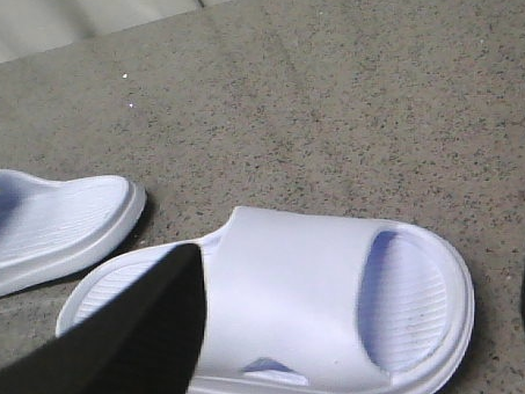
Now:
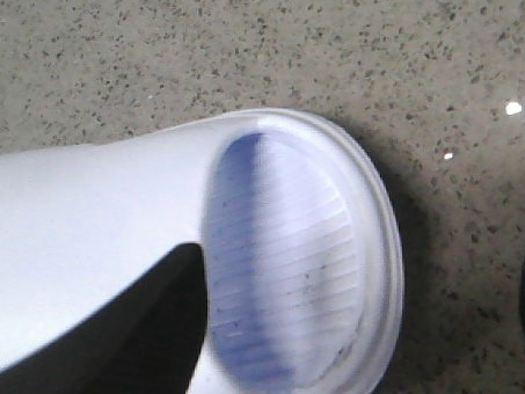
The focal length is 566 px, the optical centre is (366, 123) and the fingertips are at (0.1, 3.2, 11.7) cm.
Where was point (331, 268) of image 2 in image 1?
[427, 316]
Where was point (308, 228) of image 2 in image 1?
[415, 294]
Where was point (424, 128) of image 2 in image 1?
[496, 258]
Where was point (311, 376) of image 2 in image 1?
[406, 367]
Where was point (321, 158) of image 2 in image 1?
[432, 252]
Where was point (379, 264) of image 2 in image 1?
[460, 312]
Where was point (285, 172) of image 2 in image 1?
[407, 259]
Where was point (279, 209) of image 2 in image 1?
[399, 281]
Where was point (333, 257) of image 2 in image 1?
[429, 310]
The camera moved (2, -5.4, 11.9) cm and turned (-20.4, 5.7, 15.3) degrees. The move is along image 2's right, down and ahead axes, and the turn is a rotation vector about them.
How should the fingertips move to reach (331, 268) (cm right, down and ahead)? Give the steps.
Same point in image 1: (427, 316)
Lens distortion: small
Without the rotation = (427, 316) rotated by (20.4, -5.7, -15.3) degrees = (389, 95)
Shift in y = 95 − 268 = -173 px
Pixels from centre = 95 − 123 = -28 px
Depth = (focal length × move down − pixels from centre × move ahead) / shift = (566 × (-5.4) − (-28) × 11.9) / (-173) = (-3056.4 − (-333.2)) / (-173) = -2723.2 / (-173) = 15.7 cm
Right of the camera = (x − centre x) × depth / focal length = (331 − 366) × 15.7 / 566 = -1.0 cm
Down from the camera = (y − centre y) × depth / focal length = (268 − 123) × 15.7 / 566 = 4.0 cm
Offset = (right, down, depth) − fingertips = (-1.0, 4.0, 15.7) − (0.1, 3.2, 11.7) = (-1.1, 0.8, 4.0) cm
Would closing now pinch that exact spot? no
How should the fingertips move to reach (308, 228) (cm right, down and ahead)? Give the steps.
Same point in image 1: (415, 294)
Lens distortion: small
Without the rotation = (415, 294) rotated by (20.4, -5.7, -15.3) degrees = (373, 79)
Shift in y = 79 − 228 = -149 px
Pixels from centre = 79 − 123 = -44 px
Depth = (focal length × move down − pixels from centre × move ahead) / shift = (566 × (-5.4) − (-44) × 11.9) / (-149) = (-3056.4 − (-523.6)) / (-149) = -2532.8 / (-149) = 17.0 cm
Right of the camera = (x − centre x) × depth / focal length = (308 − 366) × 17.0 / 566 = -1.7 cm
Down from the camera = (y − centre y) × depth / focal length = (228 − 123) × 17.0 / 566 = 3.2 cm
Offset = (right, down, depth) − fingertips = (-1.7, 3.2, 17.0) − (0.1, 3.2, 11.7) = (-1.8, 0.0, 5.3) cm
Would closing now pinch that exact spot? no
